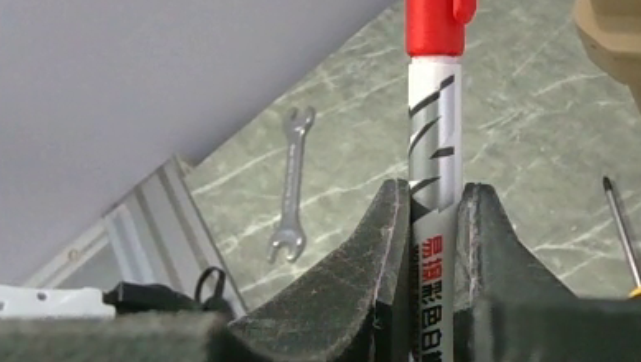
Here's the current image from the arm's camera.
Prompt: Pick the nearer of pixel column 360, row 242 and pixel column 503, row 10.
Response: pixel column 360, row 242

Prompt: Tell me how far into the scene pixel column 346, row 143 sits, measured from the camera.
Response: 68.4 cm

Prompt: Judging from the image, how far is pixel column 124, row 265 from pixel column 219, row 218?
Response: 10.6 cm

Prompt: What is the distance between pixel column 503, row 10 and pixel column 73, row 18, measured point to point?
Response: 38.7 cm

